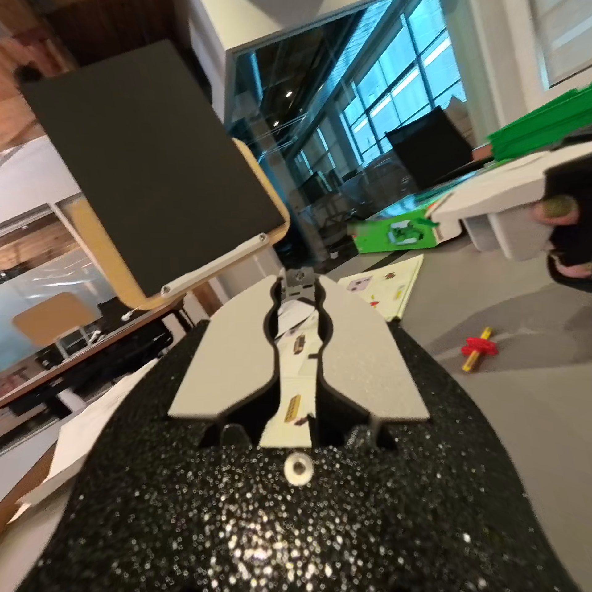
what's the real distance the instruction booklet located at column 384, row 288 to the surface at column 74, row 34
Answer in a sentence. -> Between the instruction booklet located at column 384, row 288 and the surface at column 74, row 34, the distance is 4.050 m.
Which is closer: the surface at column 74, row 34, the instruction booklet located at column 384, row 288? Answer in a sentence. -> Depth-wise, of the surface at column 74, row 34 and the instruction booklet located at column 384, row 288, the nearer is the instruction booklet located at column 384, row 288.
In this picture, how far from the camera is the surface at column 407, row 220? Answer in a sentence. -> Relative to the camera, the surface at column 407, row 220 sits at a depth of 0.481 m.
I'm trying to figure out if the surface at column 67, row 249 or the surface at column 546, row 481 is closer to the camera. Which? Answer in a sentence. -> Of the surface at column 546, row 481 and the surface at column 67, row 249, the one nearer the lens is the surface at column 546, row 481.
I'd like the distance from the camera to the surface at column 188, row 345. Answer in a sentence. -> The photo places the surface at column 188, row 345 at a depth of 0.083 m.
